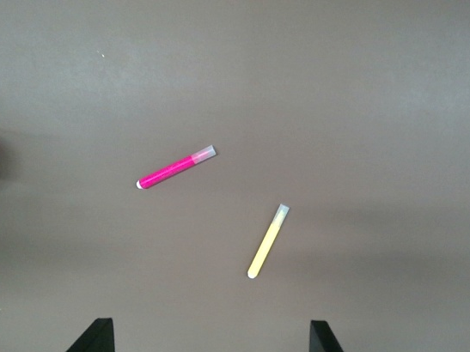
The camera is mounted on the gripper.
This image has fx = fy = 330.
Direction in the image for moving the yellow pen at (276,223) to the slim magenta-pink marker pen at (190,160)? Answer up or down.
Up.

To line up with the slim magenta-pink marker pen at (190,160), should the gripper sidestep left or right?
Left.

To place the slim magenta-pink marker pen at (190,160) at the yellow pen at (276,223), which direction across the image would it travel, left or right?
Right.

